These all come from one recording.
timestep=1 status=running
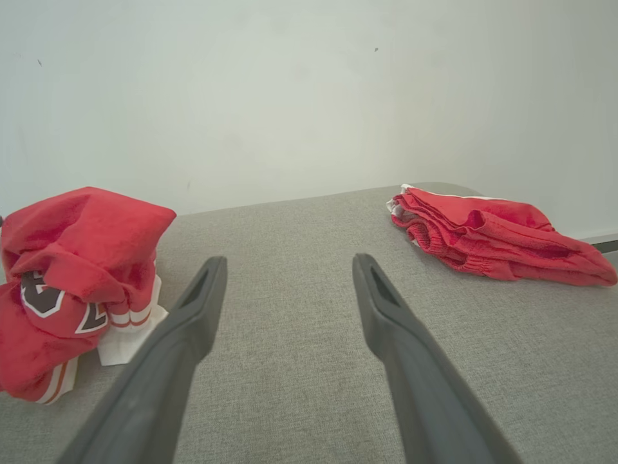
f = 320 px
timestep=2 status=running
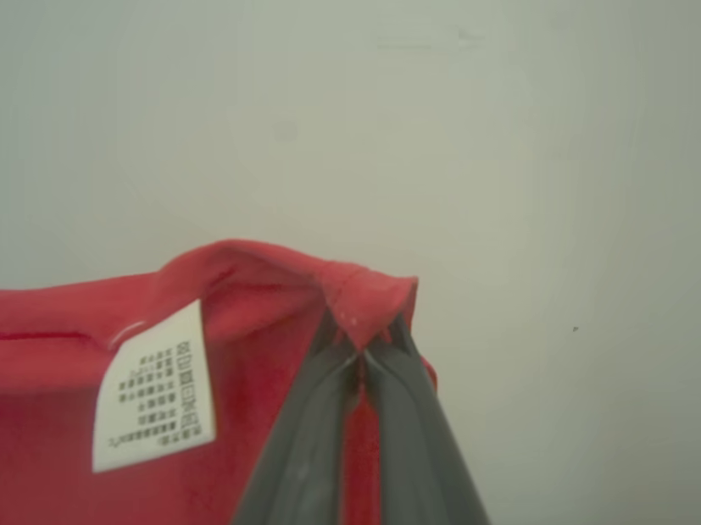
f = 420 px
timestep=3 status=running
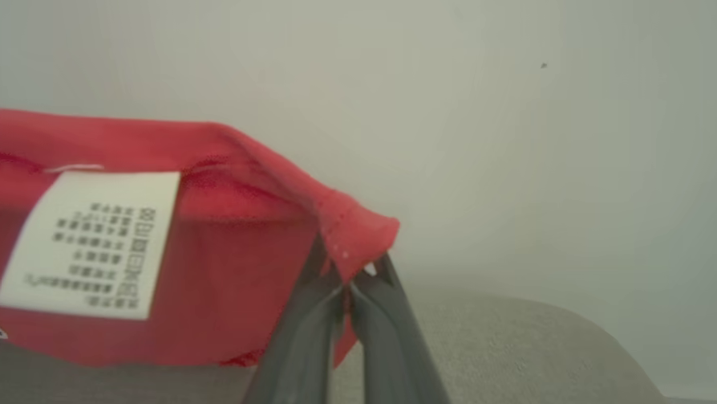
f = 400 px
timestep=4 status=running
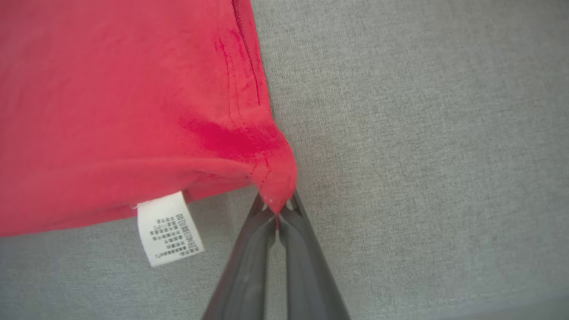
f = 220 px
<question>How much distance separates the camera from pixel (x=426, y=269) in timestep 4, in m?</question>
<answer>Roughly 0.122 m</answer>
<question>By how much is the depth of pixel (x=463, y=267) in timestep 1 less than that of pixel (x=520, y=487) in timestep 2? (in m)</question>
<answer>0.199 m</answer>
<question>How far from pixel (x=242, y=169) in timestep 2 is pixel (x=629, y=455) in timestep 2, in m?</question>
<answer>Roughly 0.557 m</answer>
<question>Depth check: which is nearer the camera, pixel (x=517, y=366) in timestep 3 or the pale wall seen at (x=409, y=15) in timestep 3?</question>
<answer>Pixel (x=517, y=366) in timestep 3</answer>
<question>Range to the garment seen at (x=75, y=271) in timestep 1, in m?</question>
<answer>Roughly 0.181 m</answer>
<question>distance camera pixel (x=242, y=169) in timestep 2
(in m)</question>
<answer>Roughly 0.461 m</answer>
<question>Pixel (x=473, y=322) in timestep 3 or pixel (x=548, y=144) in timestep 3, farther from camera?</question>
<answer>Pixel (x=548, y=144) in timestep 3</answer>
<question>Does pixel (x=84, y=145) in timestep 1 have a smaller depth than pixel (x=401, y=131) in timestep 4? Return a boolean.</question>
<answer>False</answer>
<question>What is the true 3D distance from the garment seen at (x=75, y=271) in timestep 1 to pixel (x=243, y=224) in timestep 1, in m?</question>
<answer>Roughly 0.242 m</answer>
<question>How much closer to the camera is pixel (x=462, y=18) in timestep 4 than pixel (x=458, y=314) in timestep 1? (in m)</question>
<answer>0.113 m</answer>
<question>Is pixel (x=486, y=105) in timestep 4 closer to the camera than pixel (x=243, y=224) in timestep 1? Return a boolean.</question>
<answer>True</answer>
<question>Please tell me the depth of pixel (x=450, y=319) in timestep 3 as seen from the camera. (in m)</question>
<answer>Roughly 0.347 m</answer>
